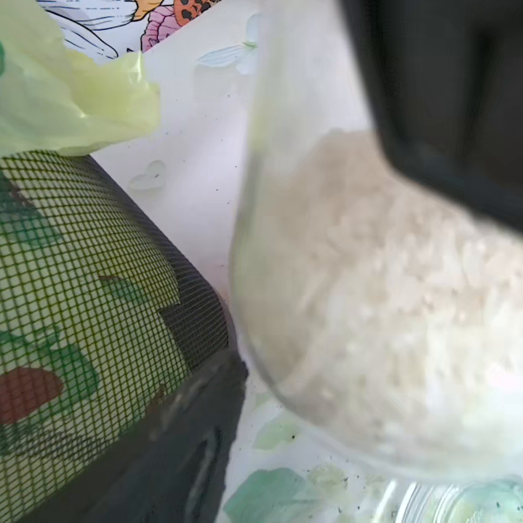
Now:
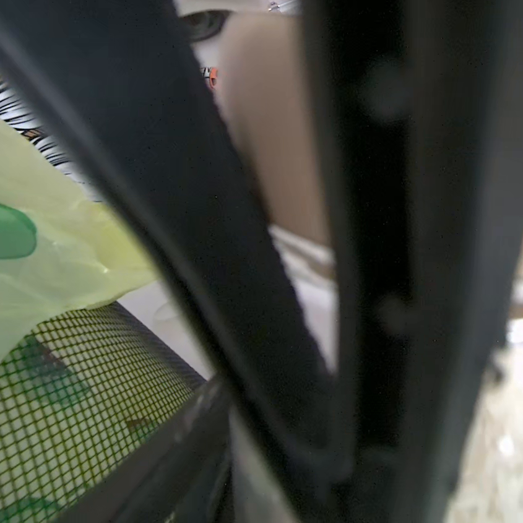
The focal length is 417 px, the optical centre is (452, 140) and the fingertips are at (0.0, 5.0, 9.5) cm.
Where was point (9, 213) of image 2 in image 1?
out of view
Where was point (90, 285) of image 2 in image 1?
[64, 127]
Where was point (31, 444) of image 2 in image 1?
out of view
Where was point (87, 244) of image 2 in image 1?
[62, 82]
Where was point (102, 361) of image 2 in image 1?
[75, 211]
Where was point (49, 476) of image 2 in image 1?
[16, 312]
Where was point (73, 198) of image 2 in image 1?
[47, 31]
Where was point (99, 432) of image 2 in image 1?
[70, 279]
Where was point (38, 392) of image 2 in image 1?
[5, 227]
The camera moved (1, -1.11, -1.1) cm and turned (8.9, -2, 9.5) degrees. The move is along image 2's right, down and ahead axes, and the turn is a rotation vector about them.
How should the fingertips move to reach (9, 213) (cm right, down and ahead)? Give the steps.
In image 1: out of view, so can't triangulate
Depth ≈ 13.1 cm
Right of the camera = (x - centre x) · depth / focal length = (9 - 452) · 13.1 / 417 = -13.9 cm
Down from the camera = (y - centre y) · depth / focal length = (213 - 140) · 13.1 / 417 = 2.3 cm
From the fingertips = (right, down, depth) - fingertips = (-13.9, 2.3, 13.1) - (0.0, 5.0, 9.5) = (-13.9, -2.7, 3.6) cm
Between the fingers? no
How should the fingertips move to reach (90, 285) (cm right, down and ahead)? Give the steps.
In image 1: (64, 127)
Lens distortion: small, but non-square pixels can throw off triangulation
Depth ≈ 15.0 cm
Right of the camera ≈ -13.0 cm
Down from the camera ≈ 4.9 cm
From the fingertips = (right, down, depth) - fingertips = (-13.0, 4.9, 15.0) - (0.0, 5.0, 9.5) = (-13.0, -0.1, 5.5) cm
Between the fingers? no
